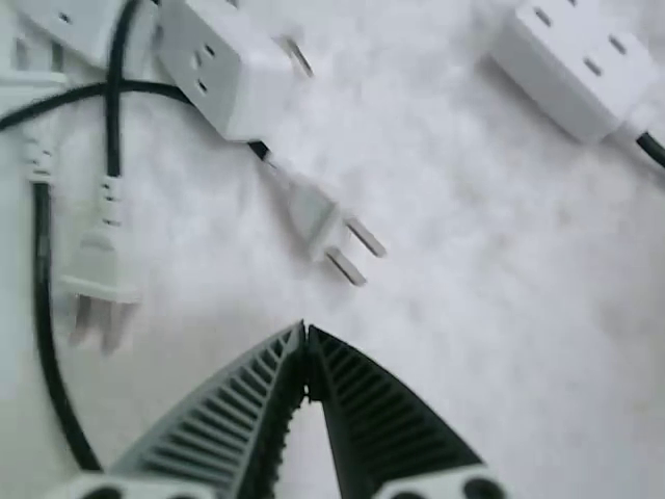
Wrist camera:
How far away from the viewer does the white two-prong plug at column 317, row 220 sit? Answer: The depth is 13.7 cm.
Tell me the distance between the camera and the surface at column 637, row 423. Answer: That's 13.8 cm.
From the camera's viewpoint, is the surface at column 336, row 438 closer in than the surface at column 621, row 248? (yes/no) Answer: Yes.
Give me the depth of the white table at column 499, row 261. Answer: That's 14.8 cm.
